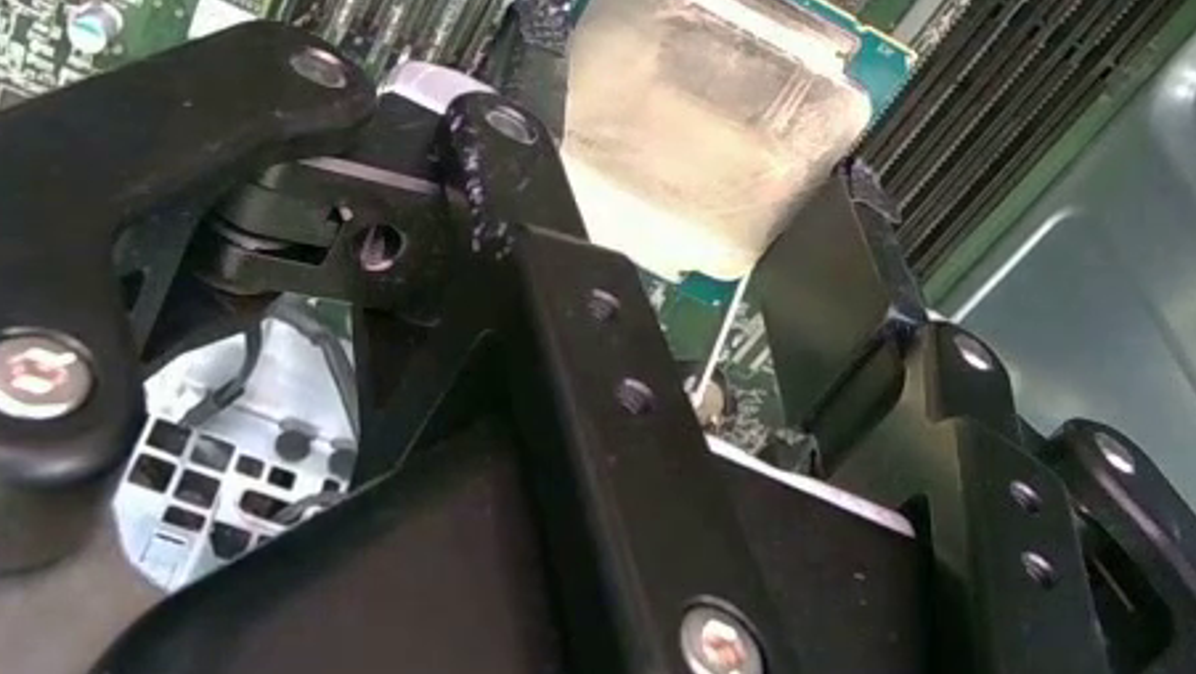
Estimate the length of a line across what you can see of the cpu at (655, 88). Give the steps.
True span ≈ 4.1 cm
Edge pixels: (568, 38), (816, 182)
Span in the image = √((816 − 568)² + (182 − 38)²) = 287 px
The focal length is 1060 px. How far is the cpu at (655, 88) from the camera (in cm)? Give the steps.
Distance = focal length × true span ÷ span in the image = 1060 × 4.1 ÷ 287 = 15.1 cm
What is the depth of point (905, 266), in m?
0.14
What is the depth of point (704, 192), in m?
0.15
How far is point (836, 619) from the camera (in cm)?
7.8
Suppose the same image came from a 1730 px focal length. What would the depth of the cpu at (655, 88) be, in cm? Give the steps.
Distance = focal length × true span ÷ span in the image = 1730 × 4.1 ÷ 287 = 24.7 cm
